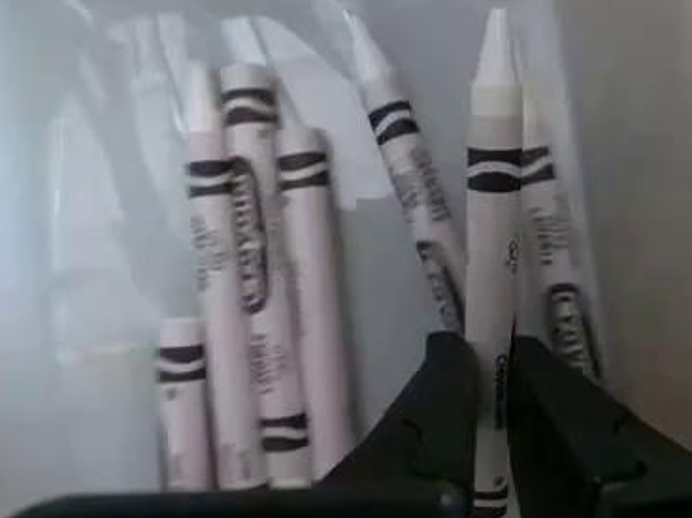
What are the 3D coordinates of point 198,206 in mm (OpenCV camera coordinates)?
(-27, -10, 119)

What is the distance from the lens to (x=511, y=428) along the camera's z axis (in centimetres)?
9.0

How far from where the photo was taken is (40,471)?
4.88 inches

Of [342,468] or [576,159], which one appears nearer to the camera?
[342,468]

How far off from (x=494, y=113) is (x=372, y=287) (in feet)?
0.133

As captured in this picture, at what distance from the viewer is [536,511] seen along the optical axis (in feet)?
0.257

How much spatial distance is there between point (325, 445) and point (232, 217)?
46 mm

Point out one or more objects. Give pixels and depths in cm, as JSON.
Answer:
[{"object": "grey-white crayon", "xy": [493, 202], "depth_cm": 9.8}]

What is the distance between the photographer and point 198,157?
0.119 metres

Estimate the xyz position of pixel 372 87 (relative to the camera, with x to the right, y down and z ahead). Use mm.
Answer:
(5, -33, 119)

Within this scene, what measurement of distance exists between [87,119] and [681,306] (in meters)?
0.111

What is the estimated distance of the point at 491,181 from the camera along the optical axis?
3.84 inches

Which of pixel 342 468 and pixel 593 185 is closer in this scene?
pixel 342 468

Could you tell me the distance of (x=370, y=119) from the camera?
0.390 ft

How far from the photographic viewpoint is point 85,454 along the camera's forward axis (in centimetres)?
12.4

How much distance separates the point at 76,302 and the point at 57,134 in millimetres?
32

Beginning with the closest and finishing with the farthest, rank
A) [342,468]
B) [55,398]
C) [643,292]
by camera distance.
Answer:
1. [342,468]
2. [643,292]
3. [55,398]

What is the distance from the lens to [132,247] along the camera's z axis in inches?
4.84
